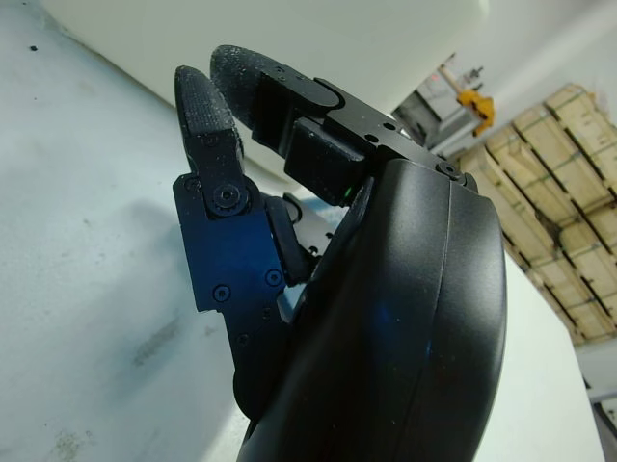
Q: Tell me how far it is between the spot at column 546, row 260 and the spot at column 512, row 66. I need it in centimeters.
A: 214 centimetres
Q: Tell me how far it is between the spot at column 215, row 430 and the spot at column 522, row 200. I need it in centimeters.
A: 385 centimetres
Q: Tell me how far it is between the spot at column 548, row 226 and the spot at column 271, row 304. I need it in centimeters.
A: 394 centimetres
Q: Along the viewing direction, how far away is the spot at column 548, row 226? I need it in centimeters.
A: 301 centimetres
Q: distance from camera to the spot at column 271, row 304? I need it in centimeters.
A: 8 centimetres
Q: From this vantage point, how far off is the spot at column 522, row 200? I need it in centimeters.
A: 308 centimetres
